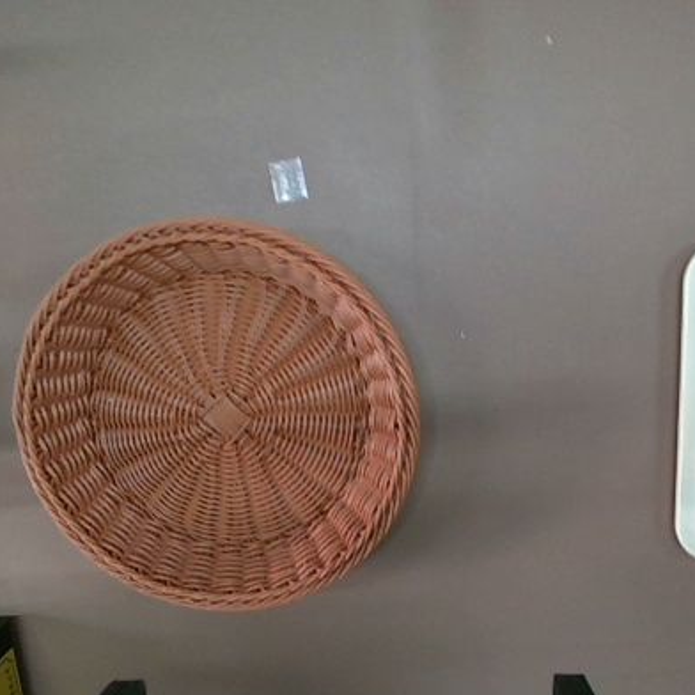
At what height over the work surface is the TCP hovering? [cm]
Approximately 40.2 centimetres.
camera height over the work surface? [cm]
Approximately 55.0 centimetres.
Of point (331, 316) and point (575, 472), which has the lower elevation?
Point (575, 472).
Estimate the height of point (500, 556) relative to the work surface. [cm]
Approximately 0.0 centimetres.
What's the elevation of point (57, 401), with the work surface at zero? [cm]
Approximately 3.8 centimetres.
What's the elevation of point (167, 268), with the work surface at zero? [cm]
Approximately 2.8 centimetres.
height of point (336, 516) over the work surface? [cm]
Approximately 2.6 centimetres.
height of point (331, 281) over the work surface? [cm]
Approximately 5.8 centimetres.
